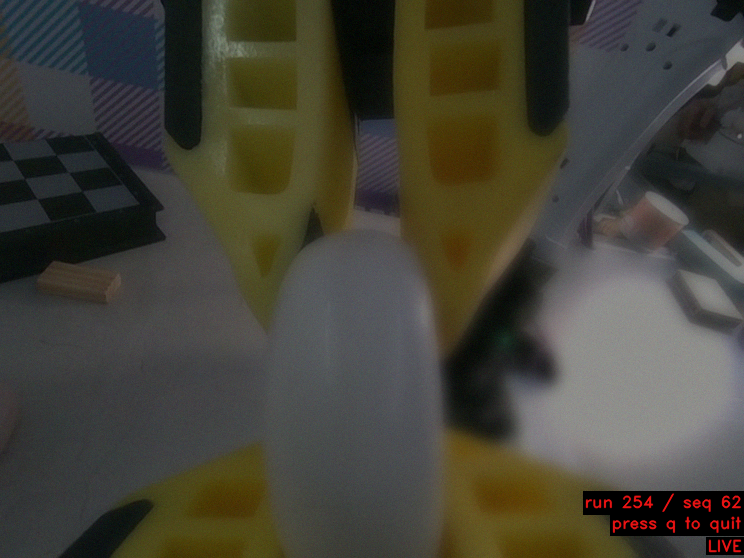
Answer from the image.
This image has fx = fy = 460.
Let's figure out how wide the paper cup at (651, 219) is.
3.3 inches.
